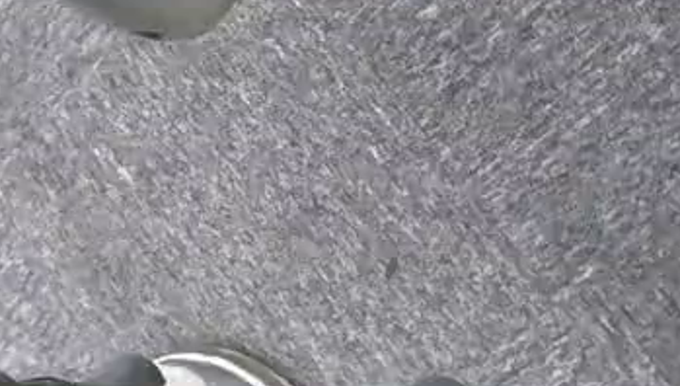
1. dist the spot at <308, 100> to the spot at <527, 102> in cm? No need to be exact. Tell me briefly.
roughly 21 centimetres
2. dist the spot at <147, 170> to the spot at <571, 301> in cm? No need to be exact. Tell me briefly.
roughly 46 centimetres
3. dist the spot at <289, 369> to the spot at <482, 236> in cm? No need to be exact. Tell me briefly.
roughly 25 centimetres
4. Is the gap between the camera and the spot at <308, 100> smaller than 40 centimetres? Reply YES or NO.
NO
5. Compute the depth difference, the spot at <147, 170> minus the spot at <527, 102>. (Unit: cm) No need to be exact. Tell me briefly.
By about 17 centimetres.
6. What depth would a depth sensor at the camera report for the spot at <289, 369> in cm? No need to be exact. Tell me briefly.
87 centimetres or so.
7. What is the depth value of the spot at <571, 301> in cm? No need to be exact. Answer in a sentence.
The depth is 74 centimetres.
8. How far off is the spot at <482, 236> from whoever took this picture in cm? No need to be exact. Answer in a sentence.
The depth is 77 centimetres.
